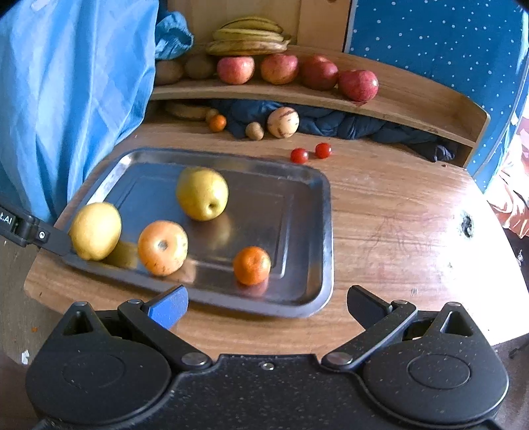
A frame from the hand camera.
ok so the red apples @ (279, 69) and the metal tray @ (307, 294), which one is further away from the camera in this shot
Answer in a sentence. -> The red apples is deeper.
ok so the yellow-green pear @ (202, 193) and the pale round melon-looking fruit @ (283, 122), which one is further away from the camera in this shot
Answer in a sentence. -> The pale round melon-looking fruit is deeper.
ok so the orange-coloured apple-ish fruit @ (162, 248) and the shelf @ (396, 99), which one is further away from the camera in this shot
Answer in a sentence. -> The shelf is deeper.
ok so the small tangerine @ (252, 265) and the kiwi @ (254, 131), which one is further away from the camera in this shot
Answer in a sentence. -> The kiwi is deeper.
